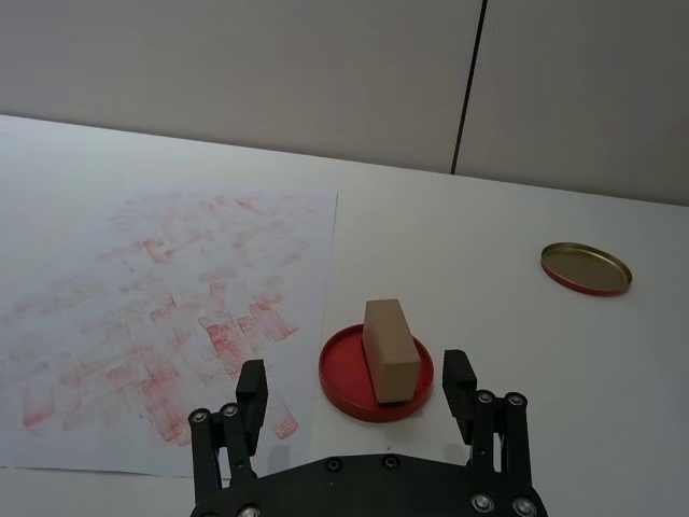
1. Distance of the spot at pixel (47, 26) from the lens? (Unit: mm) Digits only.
487
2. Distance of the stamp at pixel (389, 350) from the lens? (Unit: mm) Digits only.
202
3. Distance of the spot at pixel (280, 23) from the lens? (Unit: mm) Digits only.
425
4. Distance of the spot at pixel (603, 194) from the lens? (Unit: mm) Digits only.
442
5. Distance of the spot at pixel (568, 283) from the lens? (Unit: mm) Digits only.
308
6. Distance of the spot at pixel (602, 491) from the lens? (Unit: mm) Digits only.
190
